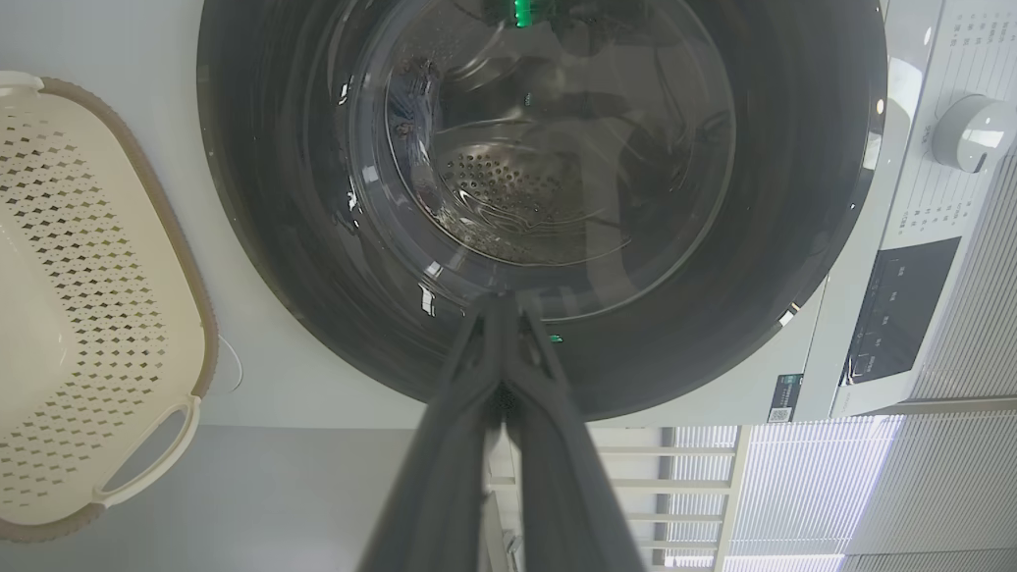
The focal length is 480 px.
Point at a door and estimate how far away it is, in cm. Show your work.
Pixel: (280, 200)
Opposite edges: (205, 148), (869, 148)
Size in the image = 869 - 205 = 664 px
Physical size ≈ 47.6 cm
Distance = focal length * physical size / size in the image = 480 * 47.6 / 664 = 34.4 cm
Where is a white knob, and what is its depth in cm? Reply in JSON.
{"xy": [971, 131], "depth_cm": 33.8}
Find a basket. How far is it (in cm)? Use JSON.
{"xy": [172, 240], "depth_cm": 42.8}
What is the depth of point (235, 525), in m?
0.670
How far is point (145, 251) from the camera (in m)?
0.429
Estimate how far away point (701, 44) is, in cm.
33.6
